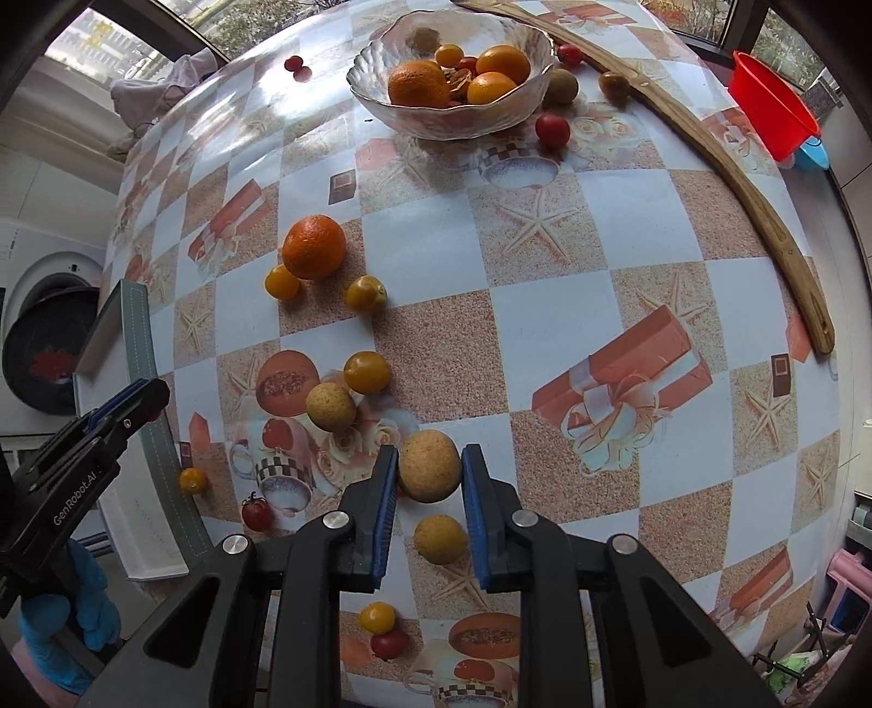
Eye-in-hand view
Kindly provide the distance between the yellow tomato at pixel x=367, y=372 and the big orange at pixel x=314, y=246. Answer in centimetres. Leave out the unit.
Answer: 7.2
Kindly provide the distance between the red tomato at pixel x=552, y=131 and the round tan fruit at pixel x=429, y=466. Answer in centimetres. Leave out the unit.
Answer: 18.8
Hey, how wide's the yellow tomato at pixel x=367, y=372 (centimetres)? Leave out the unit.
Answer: 2.5
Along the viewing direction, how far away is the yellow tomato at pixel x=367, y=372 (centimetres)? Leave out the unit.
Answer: 16.5
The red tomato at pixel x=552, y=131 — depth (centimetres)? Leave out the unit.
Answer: 14.6
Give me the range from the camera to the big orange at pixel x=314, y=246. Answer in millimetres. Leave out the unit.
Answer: 161
